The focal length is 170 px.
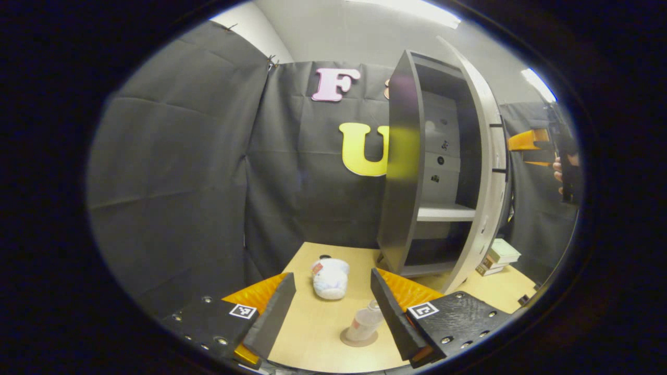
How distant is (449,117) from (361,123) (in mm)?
500

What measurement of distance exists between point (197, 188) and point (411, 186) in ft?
2.70

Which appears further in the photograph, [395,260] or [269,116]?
[269,116]

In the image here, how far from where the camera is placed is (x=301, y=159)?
874 millimetres

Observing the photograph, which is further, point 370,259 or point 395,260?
point 370,259

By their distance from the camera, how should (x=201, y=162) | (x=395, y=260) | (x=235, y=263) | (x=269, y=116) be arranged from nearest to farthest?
(x=395, y=260), (x=201, y=162), (x=235, y=263), (x=269, y=116)

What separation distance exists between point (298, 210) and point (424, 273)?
0.71 metres

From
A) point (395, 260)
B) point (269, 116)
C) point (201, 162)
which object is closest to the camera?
point (395, 260)

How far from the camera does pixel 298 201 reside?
0.89 meters

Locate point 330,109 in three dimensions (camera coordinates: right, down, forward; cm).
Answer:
(-1.3, -52.5, 85.9)

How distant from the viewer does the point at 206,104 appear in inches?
20.23

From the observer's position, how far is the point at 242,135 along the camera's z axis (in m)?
0.79

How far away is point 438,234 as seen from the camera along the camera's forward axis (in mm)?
686

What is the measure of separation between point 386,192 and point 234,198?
2.462 feet

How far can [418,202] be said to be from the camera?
1.282ft

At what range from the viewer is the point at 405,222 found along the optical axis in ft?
1.44

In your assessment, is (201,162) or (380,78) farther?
(380,78)

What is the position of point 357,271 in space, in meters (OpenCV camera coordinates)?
(0.106, 0.404, 0.645)

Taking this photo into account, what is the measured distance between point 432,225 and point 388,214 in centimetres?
28.3

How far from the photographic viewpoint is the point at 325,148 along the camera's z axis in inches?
34.04

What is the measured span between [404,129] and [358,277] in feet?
2.16

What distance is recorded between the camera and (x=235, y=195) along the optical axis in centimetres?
77.7

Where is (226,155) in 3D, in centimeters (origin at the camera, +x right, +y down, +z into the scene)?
(-53.6, -19.4, 70.5)
